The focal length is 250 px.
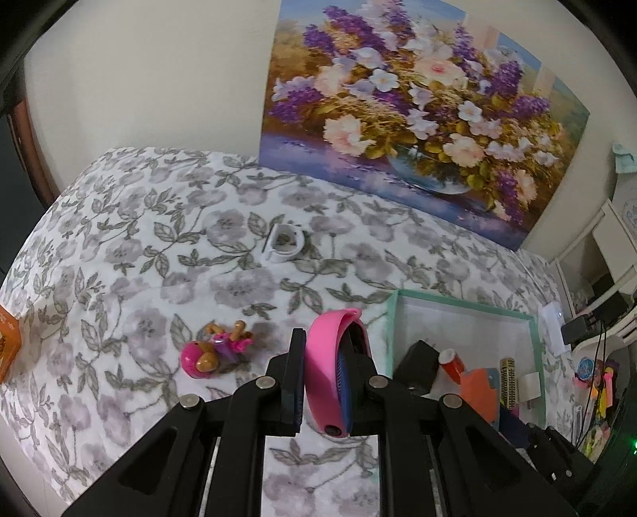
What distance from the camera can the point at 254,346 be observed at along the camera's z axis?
0.250 metres

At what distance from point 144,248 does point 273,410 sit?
334mm

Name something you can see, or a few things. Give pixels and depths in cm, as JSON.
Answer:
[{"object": "bed", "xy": [120, 239], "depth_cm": 29.0}, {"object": "pink wristband", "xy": [331, 370], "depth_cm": 8.9}]

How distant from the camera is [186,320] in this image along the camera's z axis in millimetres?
250

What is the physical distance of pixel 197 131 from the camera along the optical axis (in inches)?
16.14

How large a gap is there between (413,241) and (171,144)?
0.553 m

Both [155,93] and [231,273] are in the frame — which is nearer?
[231,273]

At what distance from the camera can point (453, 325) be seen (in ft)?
0.969

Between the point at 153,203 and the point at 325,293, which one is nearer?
the point at 325,293

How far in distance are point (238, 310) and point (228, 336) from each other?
0.168 feet

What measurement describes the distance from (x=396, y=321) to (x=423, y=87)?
1.155 ft

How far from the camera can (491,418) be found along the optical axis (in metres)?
0.125

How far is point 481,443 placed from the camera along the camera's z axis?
1.71 inches

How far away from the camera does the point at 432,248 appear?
370 mm

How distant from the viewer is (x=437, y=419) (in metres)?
0.061

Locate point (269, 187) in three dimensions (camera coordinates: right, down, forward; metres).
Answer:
(-0.082, -0.145, 0.392)

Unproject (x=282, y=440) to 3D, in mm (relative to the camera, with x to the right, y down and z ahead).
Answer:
(-35, 165, 200)

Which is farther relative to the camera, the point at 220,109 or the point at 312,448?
the point at 220,109
